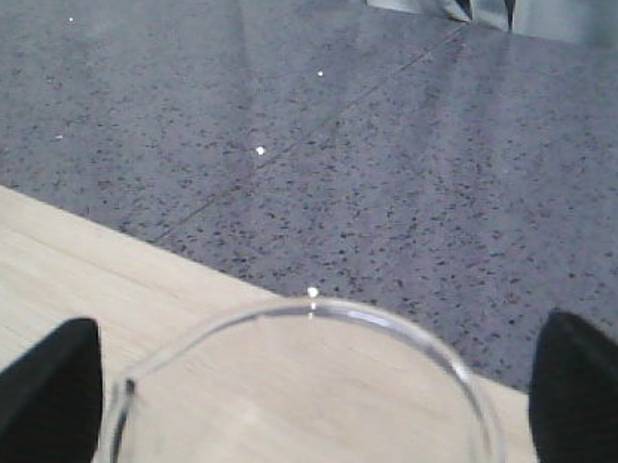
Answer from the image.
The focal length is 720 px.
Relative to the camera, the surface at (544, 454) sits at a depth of 11.5 centimeters.
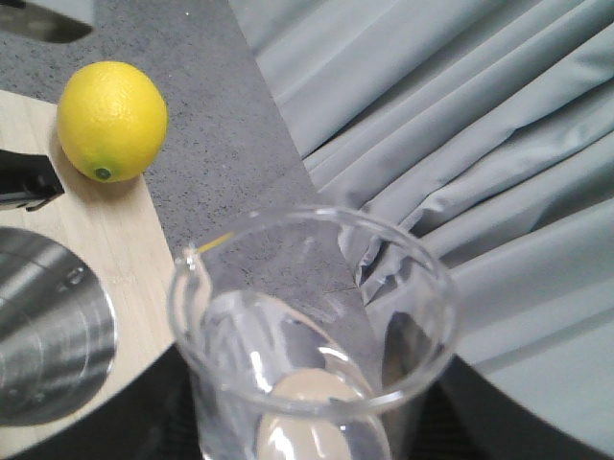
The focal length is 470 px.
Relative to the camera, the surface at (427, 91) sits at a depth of 57.8 centimeters.
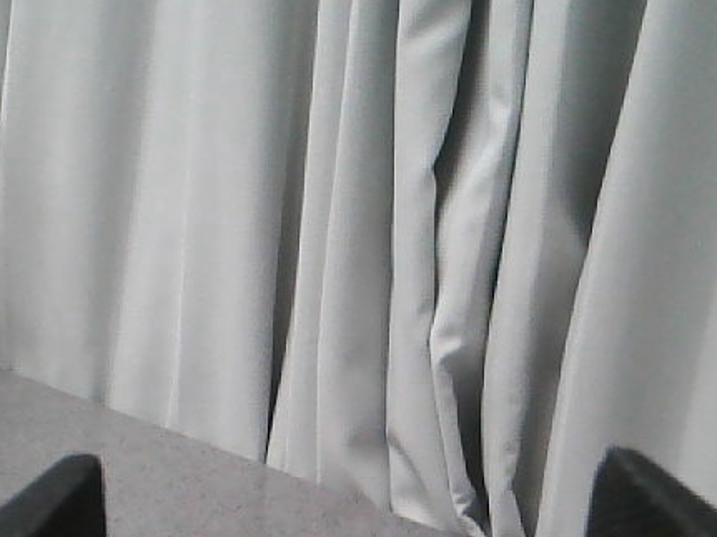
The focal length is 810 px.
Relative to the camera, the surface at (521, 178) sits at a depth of 52.2 centimeters.
